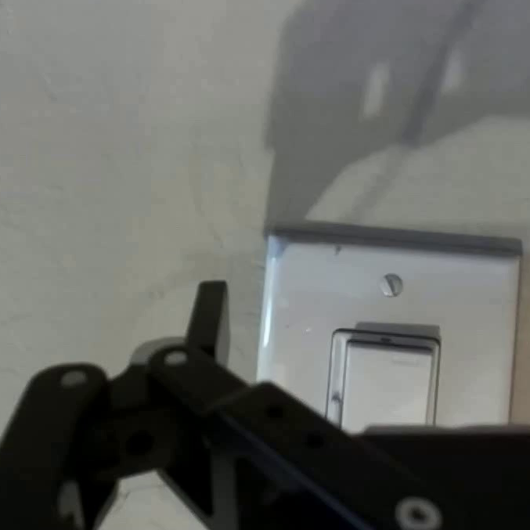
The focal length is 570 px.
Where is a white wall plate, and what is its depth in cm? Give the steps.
Position in the image: (375, 292)
Endpoints: (262, 320), (514, 341)
Size in the image = sqrt((514 - 262)^2 + (341 - 320)^2) = 253 px
Actual size: about 7.7 cm
Distance = focal length * actual size / size in the image = 570 * 7.7 / 253 = 17.3 cm
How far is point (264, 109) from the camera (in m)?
0.187
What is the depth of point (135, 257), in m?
0.189
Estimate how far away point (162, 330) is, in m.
0.188
